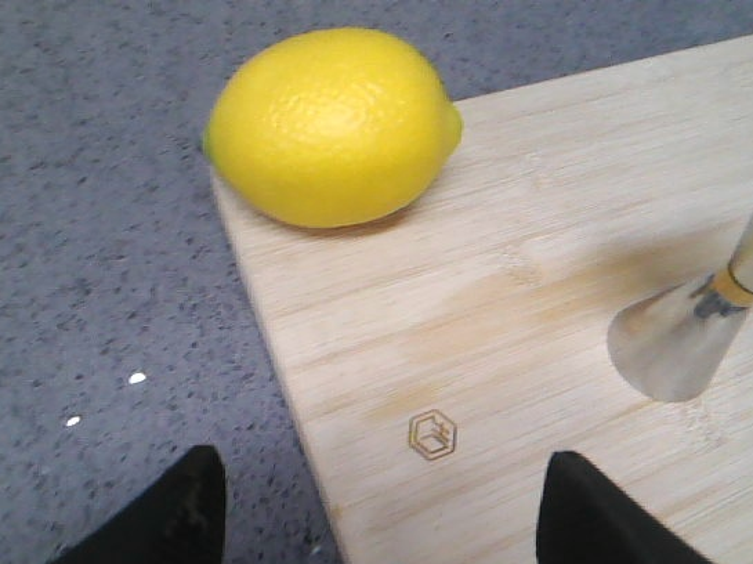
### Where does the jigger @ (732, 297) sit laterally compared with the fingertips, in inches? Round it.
right: 4

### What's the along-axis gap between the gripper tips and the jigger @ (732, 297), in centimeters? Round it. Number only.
10

